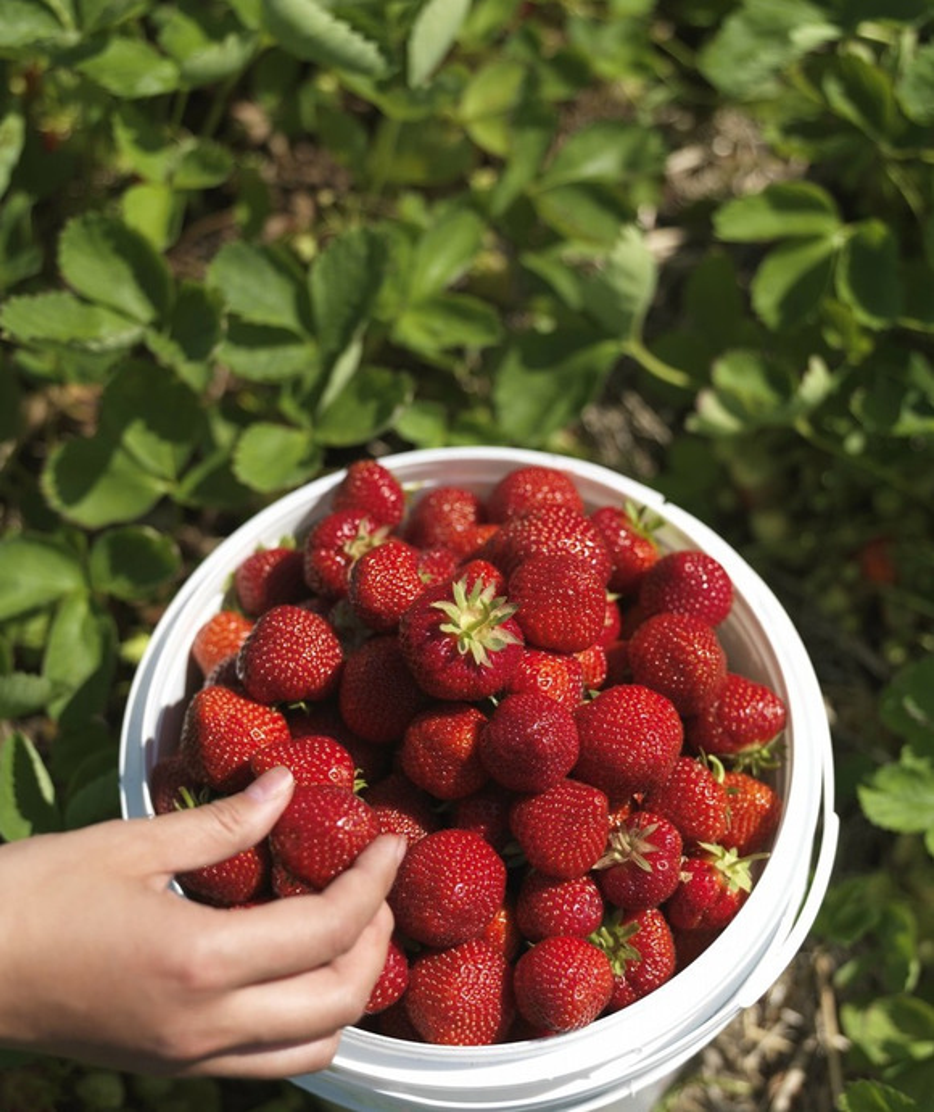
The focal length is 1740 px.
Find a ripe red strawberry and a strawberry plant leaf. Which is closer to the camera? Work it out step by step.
Ripe red strawberry: pixel (461, 640), depth ≈ 58.3 cm
Strawberry plant leaf: pixel (778, 215), depth ≈ 82.2 cm
Compare the depths: 58.3 < 82.2
Closer: ripe red strawberry
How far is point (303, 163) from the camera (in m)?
0.972
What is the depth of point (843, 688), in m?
0.889
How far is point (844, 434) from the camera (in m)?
0.844
